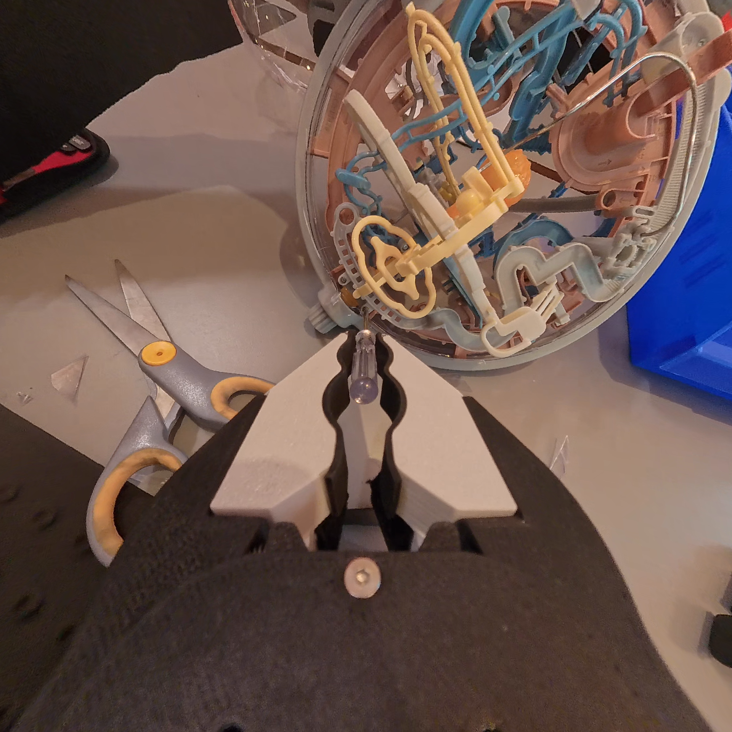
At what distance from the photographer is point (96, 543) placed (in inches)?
4.84

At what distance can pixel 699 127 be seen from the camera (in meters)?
0.132

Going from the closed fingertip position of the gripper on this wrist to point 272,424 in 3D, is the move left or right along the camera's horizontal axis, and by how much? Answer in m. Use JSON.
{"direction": "left", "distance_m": 0.026}

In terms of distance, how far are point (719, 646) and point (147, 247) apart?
1.377ft

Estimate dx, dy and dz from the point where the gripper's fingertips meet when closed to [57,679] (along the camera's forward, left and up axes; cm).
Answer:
(-11.0, 4.3, -5.8)

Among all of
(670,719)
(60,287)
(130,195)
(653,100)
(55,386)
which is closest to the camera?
(670,719)

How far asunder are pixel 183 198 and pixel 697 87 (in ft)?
0.996

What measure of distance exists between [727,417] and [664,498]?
0.334 ft

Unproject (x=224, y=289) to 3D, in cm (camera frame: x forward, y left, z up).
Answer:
(21.8, 10.0, 5.4)

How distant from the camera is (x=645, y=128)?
0.134 m

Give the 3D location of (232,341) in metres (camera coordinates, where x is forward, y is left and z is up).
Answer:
(0.202, 0.088, 0.016)

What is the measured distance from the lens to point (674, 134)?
0.439 feet

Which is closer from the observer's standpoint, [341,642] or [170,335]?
[341,642]

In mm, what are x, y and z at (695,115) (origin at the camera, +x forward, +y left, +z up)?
(124, -134, 101)

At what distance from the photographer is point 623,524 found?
19.0cm

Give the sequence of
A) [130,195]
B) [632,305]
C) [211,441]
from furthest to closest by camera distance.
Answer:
[632,305], [130,195], [211,441]

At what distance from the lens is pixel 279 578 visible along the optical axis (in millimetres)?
49

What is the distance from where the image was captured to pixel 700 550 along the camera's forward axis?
190 mm

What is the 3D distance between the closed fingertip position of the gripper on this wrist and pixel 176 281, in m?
0.153

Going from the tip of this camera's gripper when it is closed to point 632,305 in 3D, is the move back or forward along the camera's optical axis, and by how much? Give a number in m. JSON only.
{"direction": "forward", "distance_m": 0.109}

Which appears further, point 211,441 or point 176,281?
point 176,281

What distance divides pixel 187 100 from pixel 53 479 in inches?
13.85

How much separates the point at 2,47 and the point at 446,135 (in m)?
0.216

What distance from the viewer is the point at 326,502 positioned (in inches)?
2.81

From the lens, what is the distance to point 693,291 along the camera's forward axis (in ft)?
0.677

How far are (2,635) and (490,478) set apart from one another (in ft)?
0.600
